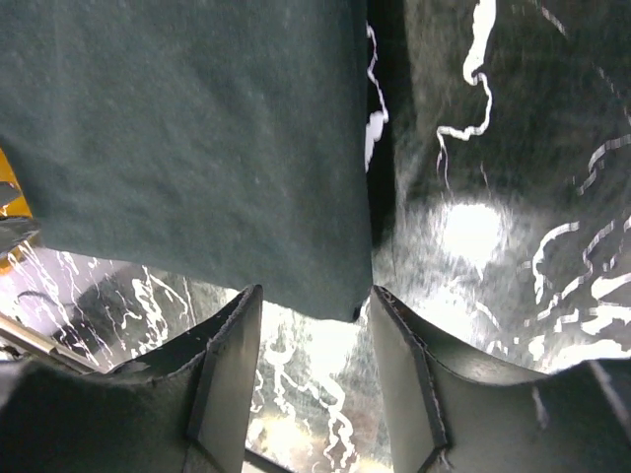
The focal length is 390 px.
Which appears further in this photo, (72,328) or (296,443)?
(72,328)

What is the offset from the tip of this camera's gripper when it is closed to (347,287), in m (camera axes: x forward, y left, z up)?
(0.029, -0.015, -0.002)

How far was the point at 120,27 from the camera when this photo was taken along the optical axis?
0.15 meters

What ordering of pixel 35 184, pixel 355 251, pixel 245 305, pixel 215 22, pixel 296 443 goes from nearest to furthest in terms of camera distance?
pixel 245 305 → pixel 215 22 → pixel 355 251 → pixel 35 184 → pixel 296 443

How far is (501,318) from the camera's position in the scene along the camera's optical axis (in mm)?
180

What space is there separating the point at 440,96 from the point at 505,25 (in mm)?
29

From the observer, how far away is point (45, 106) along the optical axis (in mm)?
208

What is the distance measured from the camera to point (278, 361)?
11.27 inches

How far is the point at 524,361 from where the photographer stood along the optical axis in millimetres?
188

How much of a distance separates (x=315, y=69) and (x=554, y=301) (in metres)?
0.14

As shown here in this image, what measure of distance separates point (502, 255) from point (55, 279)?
0.42m

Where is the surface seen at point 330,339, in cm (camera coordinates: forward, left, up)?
(24.5, -0.7, -6.3)

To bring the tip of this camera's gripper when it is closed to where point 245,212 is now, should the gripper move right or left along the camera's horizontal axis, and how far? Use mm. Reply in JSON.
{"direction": "left", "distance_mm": 34}

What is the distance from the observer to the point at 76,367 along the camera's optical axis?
52.6cm

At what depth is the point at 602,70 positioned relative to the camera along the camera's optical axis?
0.379ft

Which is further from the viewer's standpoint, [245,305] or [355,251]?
[355,251]

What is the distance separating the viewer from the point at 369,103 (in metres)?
0.15

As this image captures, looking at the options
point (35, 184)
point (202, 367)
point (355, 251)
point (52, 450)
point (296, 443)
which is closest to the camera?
point (52, 450)

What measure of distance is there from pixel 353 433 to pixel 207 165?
231 millimetres

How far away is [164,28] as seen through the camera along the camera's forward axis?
14.5 cm

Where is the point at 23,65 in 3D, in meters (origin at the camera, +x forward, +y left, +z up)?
(0.200, 0.155, 0.092)

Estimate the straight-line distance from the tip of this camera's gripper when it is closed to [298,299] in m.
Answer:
0.05

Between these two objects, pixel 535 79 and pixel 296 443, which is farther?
pixel 296 443

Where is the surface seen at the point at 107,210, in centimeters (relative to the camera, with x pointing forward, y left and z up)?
(24.4, 13.5, 1.9)

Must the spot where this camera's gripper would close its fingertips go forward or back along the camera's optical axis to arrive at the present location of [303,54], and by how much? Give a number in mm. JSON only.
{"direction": "back", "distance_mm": 19}

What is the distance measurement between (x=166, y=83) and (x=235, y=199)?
5.8 centimetres

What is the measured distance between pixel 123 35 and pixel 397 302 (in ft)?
0.49
